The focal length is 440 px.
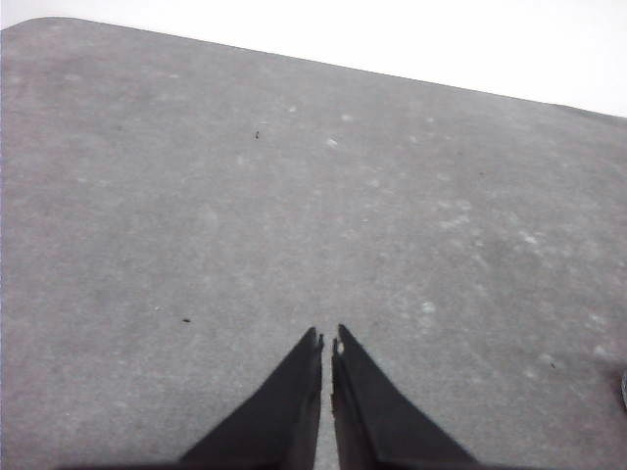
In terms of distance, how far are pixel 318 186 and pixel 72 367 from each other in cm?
23.9

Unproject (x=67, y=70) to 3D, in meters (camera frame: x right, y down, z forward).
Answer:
(-0.290, -0.184, 0.500)

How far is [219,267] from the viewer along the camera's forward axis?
29.3 centimetres

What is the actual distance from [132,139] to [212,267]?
0.607 ft

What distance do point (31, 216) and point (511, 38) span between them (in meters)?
0.66

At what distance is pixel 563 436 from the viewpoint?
23.7 centimetres

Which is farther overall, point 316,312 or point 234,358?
point 316,312

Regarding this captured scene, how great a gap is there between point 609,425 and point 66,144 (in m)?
0.44

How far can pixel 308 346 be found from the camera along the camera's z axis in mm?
111

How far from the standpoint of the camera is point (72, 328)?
0.24m

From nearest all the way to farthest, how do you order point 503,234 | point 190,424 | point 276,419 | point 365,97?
point 276,419
point 190,424
point 503,234
point 365,97

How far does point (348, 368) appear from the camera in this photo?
0.10 metres

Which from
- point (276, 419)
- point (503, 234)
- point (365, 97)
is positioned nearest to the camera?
point (276, 419)

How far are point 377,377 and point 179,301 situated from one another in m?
0.20

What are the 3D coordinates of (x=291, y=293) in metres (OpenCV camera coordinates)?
(-0.022, 0.038, 0.285)

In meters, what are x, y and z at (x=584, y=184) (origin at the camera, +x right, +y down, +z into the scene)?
(0.288, -0.055, 0.499)

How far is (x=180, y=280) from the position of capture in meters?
0.28

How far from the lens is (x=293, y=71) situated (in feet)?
2.08

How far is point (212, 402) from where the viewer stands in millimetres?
217

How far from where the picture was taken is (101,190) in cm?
33.6

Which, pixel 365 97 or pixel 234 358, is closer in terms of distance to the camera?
pixel 234 358
